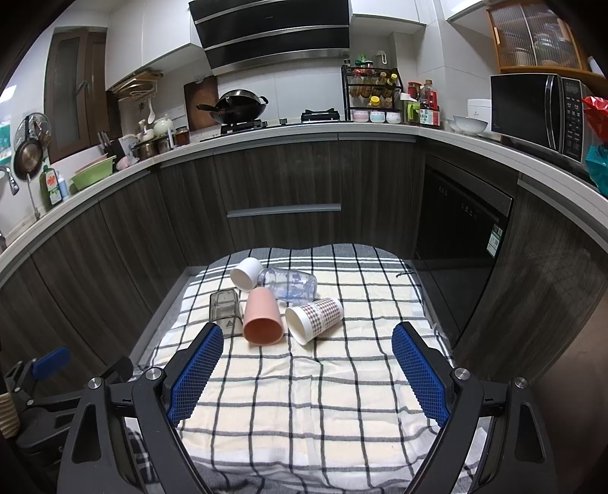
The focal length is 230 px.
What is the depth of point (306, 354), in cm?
39.6
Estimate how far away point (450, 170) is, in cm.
68.0
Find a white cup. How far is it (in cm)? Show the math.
Pixel: (246, 273)
Edges: (235, 285), (261, 263)
Apparent size = sqrt((261 - 235)**2 + (285 - 263)**2) = 34 px
Real size ~ 8.2 cm
Distance = focal length * real size / apparent size = 230 * 8.2 / 34 = 55.5 cm
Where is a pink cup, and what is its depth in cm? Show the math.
Pixel: (261, 317)
Edges: (243, 316), (280, 316)
Apparent size = 280 - 243 = 37 px
Real size ~ 6.6 cm
Distance = focal length * real size / apparent size = 230 * 6.6 / 37 = 41.0 cm
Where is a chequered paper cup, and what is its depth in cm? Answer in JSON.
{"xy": [315, 313], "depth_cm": 40.0}
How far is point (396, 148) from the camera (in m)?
0.914
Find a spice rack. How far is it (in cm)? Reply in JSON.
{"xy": [373, 95], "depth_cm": 110.3}
